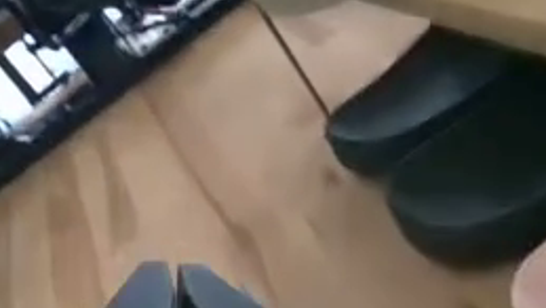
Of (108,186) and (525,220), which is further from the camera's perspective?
(108,186)

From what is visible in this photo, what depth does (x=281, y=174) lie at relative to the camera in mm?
481

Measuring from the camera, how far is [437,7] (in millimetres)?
233

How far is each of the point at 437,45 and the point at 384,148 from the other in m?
0.09

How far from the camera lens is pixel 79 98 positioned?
77.6cm

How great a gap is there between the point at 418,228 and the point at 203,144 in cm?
26.7

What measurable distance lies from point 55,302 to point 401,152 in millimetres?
280

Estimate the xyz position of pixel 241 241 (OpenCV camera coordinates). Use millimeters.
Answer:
(-22, 56, 446)

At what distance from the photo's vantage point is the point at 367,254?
1.252ft

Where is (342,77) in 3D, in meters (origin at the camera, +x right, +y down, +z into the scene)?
(0.049, -0.057, 0.540)

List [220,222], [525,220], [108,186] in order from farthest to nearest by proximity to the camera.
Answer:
[108,186] > [220,222] > [525,220]

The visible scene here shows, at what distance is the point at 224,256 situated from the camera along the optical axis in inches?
17.45

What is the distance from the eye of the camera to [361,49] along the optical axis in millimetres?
555

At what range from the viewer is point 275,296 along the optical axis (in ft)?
1.29

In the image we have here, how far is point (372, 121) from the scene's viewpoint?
1.374 feet

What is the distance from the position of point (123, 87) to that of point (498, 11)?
60.4 cm

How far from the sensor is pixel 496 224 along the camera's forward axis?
0.32 meters

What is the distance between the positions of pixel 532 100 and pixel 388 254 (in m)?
0.10

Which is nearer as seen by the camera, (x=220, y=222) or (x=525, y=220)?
(x=525, y=220)

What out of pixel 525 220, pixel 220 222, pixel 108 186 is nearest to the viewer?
pixel 525 220

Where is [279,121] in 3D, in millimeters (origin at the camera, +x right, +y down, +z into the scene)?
(2, -25, 539)

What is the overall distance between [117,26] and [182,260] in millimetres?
404
